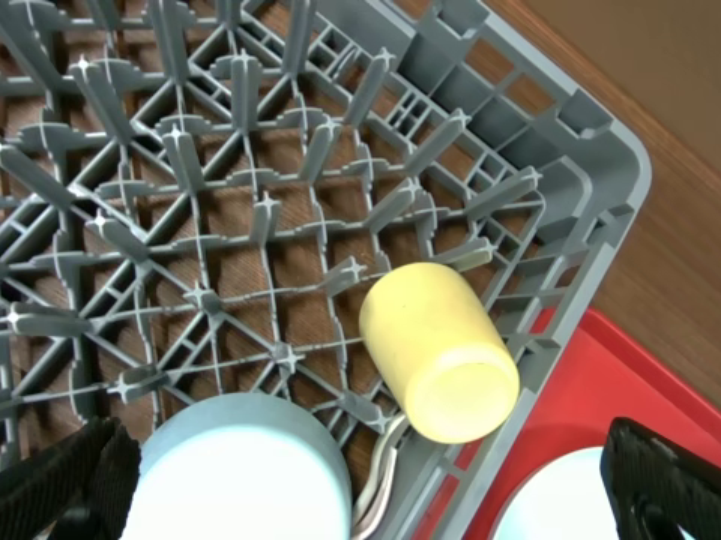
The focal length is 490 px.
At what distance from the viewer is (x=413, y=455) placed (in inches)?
11.30

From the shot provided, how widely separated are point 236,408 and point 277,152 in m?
0.178

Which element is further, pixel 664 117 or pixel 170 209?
pixel 664 117

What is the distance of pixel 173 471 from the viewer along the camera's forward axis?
20.7 centimetres

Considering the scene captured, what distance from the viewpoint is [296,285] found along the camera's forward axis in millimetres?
324

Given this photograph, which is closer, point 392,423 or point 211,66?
point 392,423

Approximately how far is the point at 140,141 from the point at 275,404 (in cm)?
18.8

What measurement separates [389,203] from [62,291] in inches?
7.88

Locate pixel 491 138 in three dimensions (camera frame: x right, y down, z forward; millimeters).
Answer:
(96, -96, 353)

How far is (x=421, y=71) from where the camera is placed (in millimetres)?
339

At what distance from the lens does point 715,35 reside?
17.64 inches

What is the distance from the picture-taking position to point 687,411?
0.376m

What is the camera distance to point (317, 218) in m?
0.326

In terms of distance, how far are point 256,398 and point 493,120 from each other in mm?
240

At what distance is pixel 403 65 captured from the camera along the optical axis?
34.4cm

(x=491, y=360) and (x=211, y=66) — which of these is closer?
(x=491, y=360)

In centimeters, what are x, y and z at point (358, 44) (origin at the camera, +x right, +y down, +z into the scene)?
(-0.1, -16.1, 34.7)
